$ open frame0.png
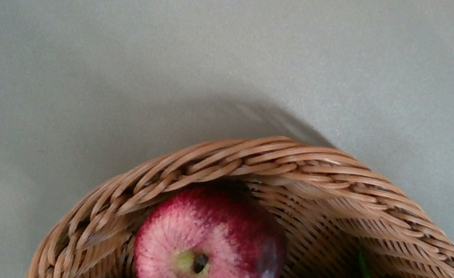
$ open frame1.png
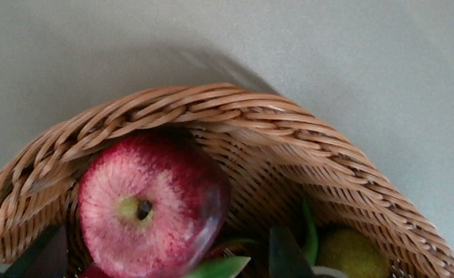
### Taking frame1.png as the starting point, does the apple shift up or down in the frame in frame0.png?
Down

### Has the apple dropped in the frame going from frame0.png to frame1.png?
No

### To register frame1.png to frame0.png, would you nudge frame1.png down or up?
Down

